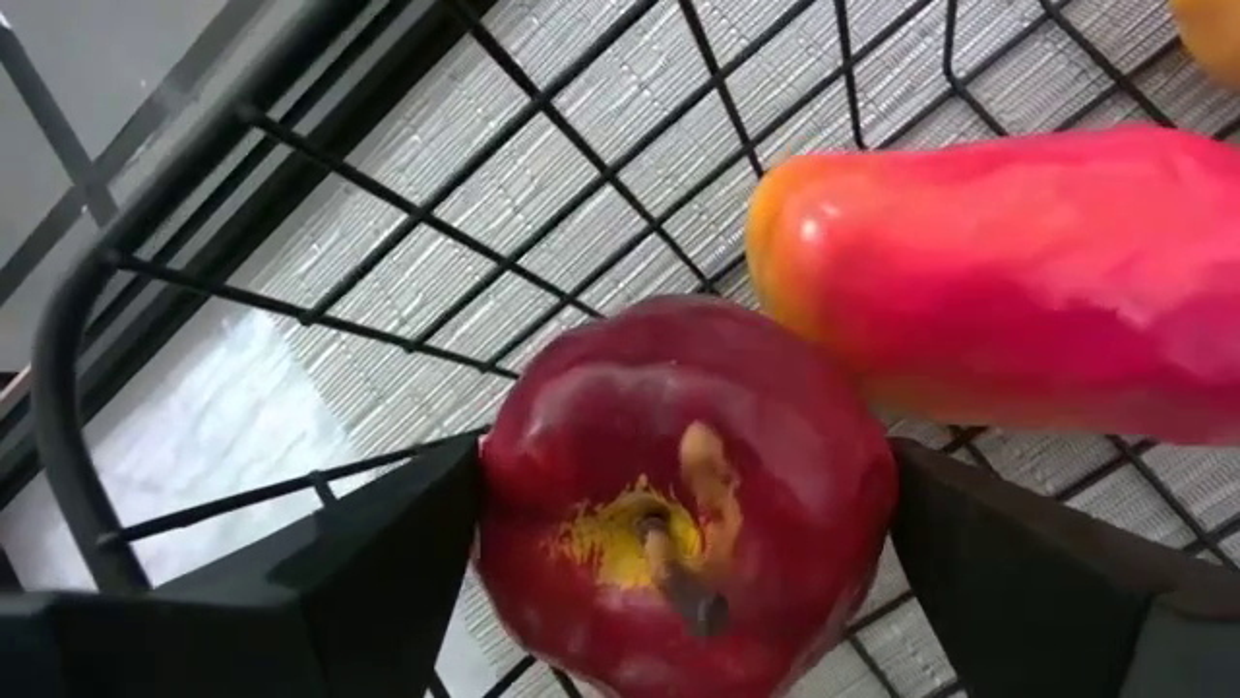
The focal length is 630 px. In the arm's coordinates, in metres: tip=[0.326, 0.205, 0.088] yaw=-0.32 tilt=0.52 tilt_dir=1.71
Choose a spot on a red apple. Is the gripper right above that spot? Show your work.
Red apple: at (677, 507)
Going straight down, the gripper lands at: (683, 464)
Gap right in the picture ≈ 0.003 m
Gap up in the picture ≈ -0.004 m
Picture right, in the arm's axes = (cos(yaw), sin(yaw)) = (cos(-0.32), sin(-0.32)) = (0.949, -0.315)
Picture up, in the arm's axes = (-sin(yaw), cos(yaw)) = (0.315, 0.949)
Move = gap right × picture right + gap up × picture up = 0.003 × (0.949, -0.315) + (-0.004) × (0.315, 0.949) = (0.002, -0.005) m
Target = tip + move = (0.326, 0.205) + (0.002, -0.005) = (0.328, 0.200) m
Distance to move = √(0.002² + (-0.005)²) = 0.005 m
Lined up (within 0.02 m)? 0.005 < 0.02, so yes
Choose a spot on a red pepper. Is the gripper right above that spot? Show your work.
Red pepper: at (1025, 272)
Going straight down, the gripper lands at: (683, 464)
Gap right in the picture ≈ 0.058 m
Gap up in the picture ≈ 0.032 m
Picture right, in the arm's axes = (cos(yaw), sin(yaw)) = (cos(-0.32), sin(-0.32)) = (0.949, -0.315)
Picture up, in the arm's axes = (-sin(yaw), cos(yaw)) = (0.315, 0.949)
Move = gap right × picture right + gap up × picture up = 0.058 × (0.949, -0.315) + 0.032 × (0.315, 0.949) = (0.065, 0.012) m
Target = tip + move = (0.326, 0.205) + (0.065, 0.012) = (0.391, 0.217) m
Distance to move = √(0.065² + 0.012²) = 0.066 m
Lined up (within 0.02 m)? 0.066 ≥ 0.02, so no
